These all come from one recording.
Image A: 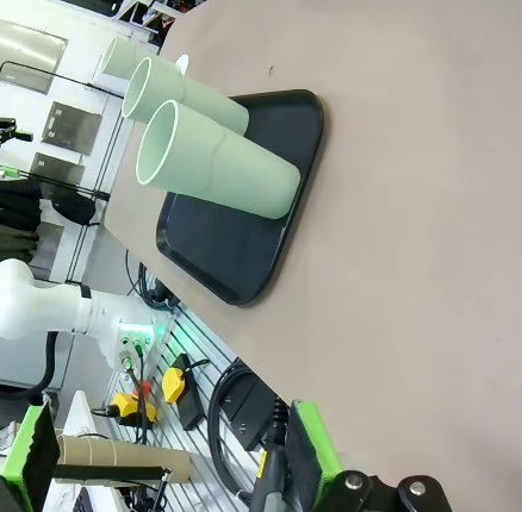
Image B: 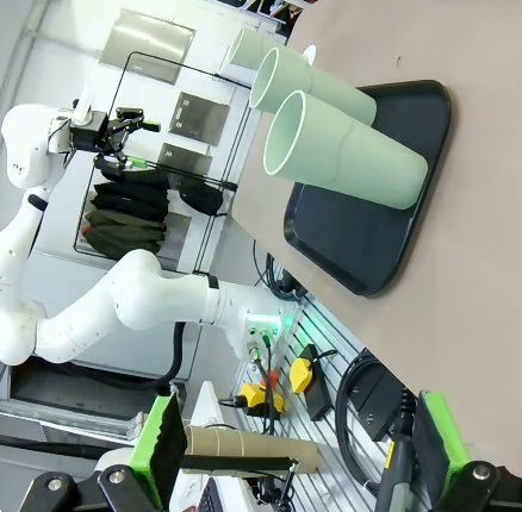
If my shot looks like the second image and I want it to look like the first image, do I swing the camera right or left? right
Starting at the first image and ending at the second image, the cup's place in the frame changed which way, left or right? right
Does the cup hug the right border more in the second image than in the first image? yes
